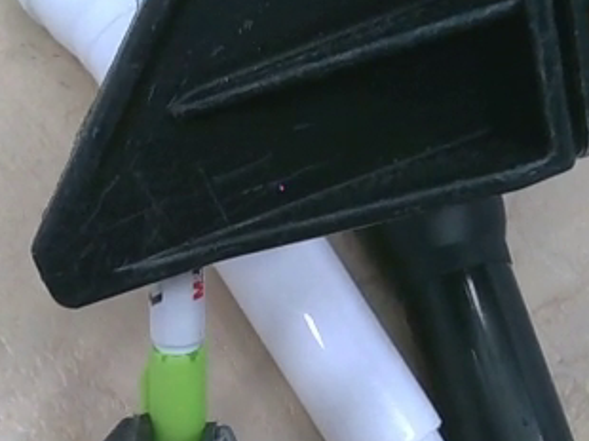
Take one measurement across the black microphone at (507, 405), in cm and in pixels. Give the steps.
Real size ≈ 3.3 cm
Edge pixels: (443, 426), (555, 390)
Size in pixels = √((555 − 443)² + (426 − 390)²) = 118 px
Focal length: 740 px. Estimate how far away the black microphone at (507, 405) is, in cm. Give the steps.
Depth = focal length × real size / size in pixels = 740 × 3.3 / 118 = 20.7 cm
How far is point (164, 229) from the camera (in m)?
0.115
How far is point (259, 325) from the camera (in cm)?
21.9
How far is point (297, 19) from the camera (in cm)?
10.3
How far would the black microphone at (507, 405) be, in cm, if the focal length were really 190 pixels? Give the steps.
Depth = focal length × real size / size in pixels = 190 × 3.3 / 118 = 5.3 cm
